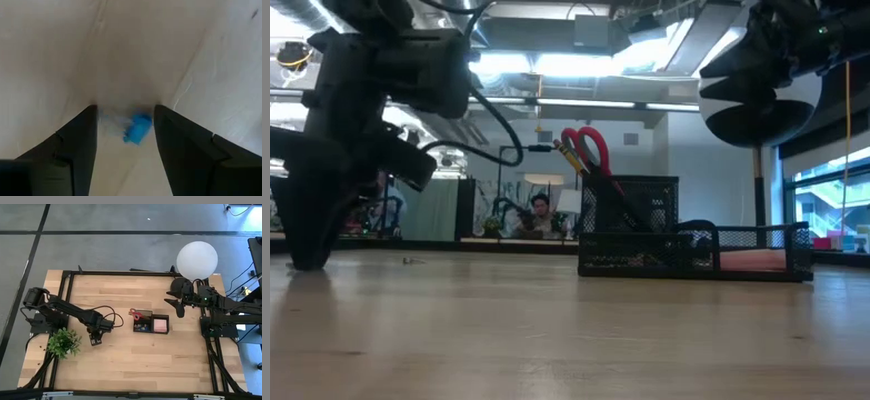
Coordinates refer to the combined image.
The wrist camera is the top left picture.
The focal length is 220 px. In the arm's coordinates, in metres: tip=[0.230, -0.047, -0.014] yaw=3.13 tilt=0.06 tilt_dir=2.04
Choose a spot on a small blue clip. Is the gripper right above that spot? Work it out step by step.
Small blue clip: at (137, 129)
Going straight down, the gripper lands at: (118, 110)
Offset right in the image ≈ 0.010 m
Offset up in the image ≈ -0.011 m
Image right, in the arm's axes = (cos(yaw), sin(yaw)) = (cos(3.13), sin(3.13)) = (-1.000, 0.012)
Image up, in the arm's axes = (-sin(yaw), cos(yaw)) = (-0.012, -1.000)
Move = offset right · image right + offset up · image up = 0.010 · (-1.000, 0.012) + (-0.011) · (-0.012, -1.000) = (-0.010, 0.011) m
Target = tip + move = (0.230, -0.047) + (-0.010, 0.011) = (0.220, -0.036) m
Length of the move = √((-0.010)² + 0.011²) = 0.015 m
Lined up (within 0.02 m)? 0.015 < 0.02, so yes
